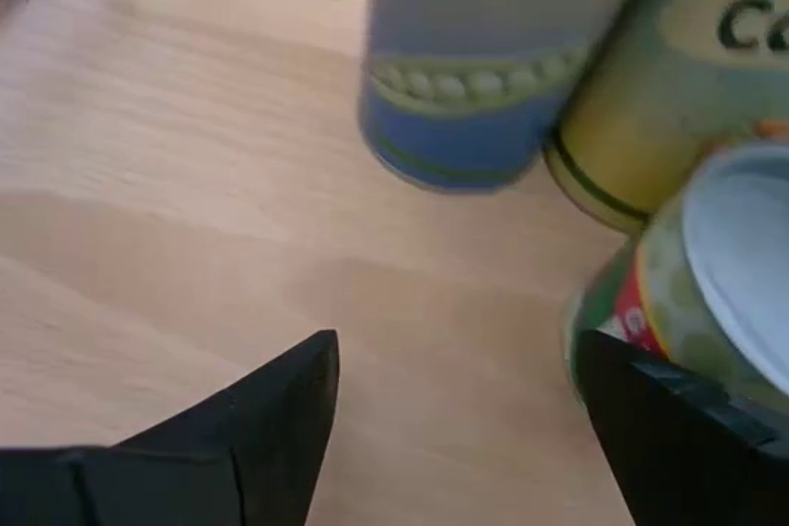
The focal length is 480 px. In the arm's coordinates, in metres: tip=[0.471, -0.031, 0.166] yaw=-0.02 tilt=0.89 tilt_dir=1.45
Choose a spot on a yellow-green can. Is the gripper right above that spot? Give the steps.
Yellow-green can: at (702, 88)
Going straight down, the gripper lands at: (441, 386)
Offset right in the picture ≈ 0.056 m
Offset up in the picture ≈ 0.058 m
Picture right, in the arm's axes = (cos(yaw), sin(yaw)) = (cos(-0.02), sin(-0.02)) = (1.000, -0.020)
Picture up, in the arm's axes = (-sin(yaw), cos(yaw)) = (0.020, 1.000)
Move = offset right × picture right + offset up × picture up = 0.056 × (1.000, -0.020) + 0.058 × (0.020, 1.000) = (0.057, 0.057) m
New position = tip + move = (0.471, -0.031) + (0.057, 0.057) = (0.528, 0.026) m
Length of the move = √(0.057² + 0.057²) = 0.081 m
Lined up (within 0.02 m)? 0.081 ≥ 0.02, so no
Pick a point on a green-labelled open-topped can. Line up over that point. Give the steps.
Green-labelled open-topped can: at (747, 278)
Going straight down, the gripper lands at: (441, 386)
Offset right in the picture ≈ 0.047 m
Offset up in the picture ≈ 0.003 m
Picture right, in the arm's axes = (cos(yaw), sin(yaw)) = (cos(-0.02), sin(-0.02)) = (1.000, -0.020)
Picture up, in the arm's axes = (-sin(yaw), cos(yaw)) = (0.020, 1.000)
Move = offset right × picture right + offset up × picture up = 0.047 × (1.000, -0.020) + 0.003 × (0.020, 1.000) = (0.047, 0.002) m
New position = tip + move = (0.471, -0.031) + (0.047, 0.002) = (0.518, -0.029) m
Length of the move = √(0.047² + 0.002²) = 0.047 m
Lined up before the move (within 0.02 m)? 0.047 ≥ 0.02, so no
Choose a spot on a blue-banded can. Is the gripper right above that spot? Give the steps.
Blue-banded can: at (466, 88)
Going straight down, the gripper lands at: (441, 386)
Offset right in the picture ≈ -0.001 m
Offset up in the picture ≈ 0.062 m
Picture right, in the arm's axes = (cos(yaw), sin(yaw)) = (cos(-0.02), sin(-0.02)) = (1.000, -0.020)
Picture up, in the arm's axes = (-sin(yaw), cos(yaw)) = (0.020, 1.000)
Move = offset right × picture right + offset up × picture up = -0.001 × (1.000, -0.020) + 0.062 × (0.020, 1.000) = (0.000, 0.062) m
New position = tip + move = (0.471, -0.031) + (0.000, 0.062) = (0.471, 0.031) m
Length of the move = √(0.000² + 0.062²) = 0.062 m
Lined up (within 0.02 m)? 0.062 ≥ 0.02, so no
